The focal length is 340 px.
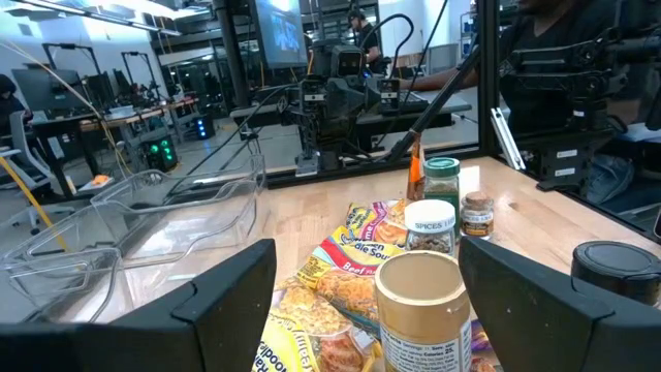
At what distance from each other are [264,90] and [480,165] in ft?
2.527

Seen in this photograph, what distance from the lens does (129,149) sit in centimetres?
446.2

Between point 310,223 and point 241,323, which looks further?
point 310,223

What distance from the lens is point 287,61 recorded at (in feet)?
3.925

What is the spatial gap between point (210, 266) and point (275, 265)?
413 mm

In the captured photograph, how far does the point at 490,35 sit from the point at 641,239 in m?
0.467

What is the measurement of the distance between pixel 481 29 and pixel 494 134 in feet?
0.719

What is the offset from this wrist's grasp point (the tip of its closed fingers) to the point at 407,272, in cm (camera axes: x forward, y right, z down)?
(10.3, 3.7, 3.4)

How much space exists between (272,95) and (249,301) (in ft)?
3.626

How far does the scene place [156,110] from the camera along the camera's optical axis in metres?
4.766

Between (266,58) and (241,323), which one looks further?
(266,58)

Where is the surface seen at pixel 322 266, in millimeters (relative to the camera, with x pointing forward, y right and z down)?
(369, -12, 85)

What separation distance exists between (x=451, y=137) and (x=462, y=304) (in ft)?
2.557

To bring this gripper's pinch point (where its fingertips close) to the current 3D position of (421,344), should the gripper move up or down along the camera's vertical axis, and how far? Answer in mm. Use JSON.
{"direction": "down", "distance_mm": 69}

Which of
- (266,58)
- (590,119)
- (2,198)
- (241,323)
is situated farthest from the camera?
(2,198)

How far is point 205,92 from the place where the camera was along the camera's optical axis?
5.018 m

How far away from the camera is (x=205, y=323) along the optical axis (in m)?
0.063

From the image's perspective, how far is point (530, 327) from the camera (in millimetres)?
73

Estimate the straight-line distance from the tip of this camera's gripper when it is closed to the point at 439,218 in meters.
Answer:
0.193

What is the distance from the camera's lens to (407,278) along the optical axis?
0.211 metres

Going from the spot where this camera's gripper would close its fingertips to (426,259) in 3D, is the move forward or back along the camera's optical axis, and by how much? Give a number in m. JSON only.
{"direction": "forward", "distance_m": 0.105}

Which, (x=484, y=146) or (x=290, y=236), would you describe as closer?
(x=290, y=236)

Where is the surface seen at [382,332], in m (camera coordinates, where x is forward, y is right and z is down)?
(0.210, 0.031, 0.090)

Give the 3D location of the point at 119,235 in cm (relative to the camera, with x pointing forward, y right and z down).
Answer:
(52.0, -33.5, 7.2)

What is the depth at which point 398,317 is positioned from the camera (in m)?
0.191

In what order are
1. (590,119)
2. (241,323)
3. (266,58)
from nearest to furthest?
1. (241,323)
2. (590,119)
3. (266,58)

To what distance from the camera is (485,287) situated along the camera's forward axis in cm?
9.0
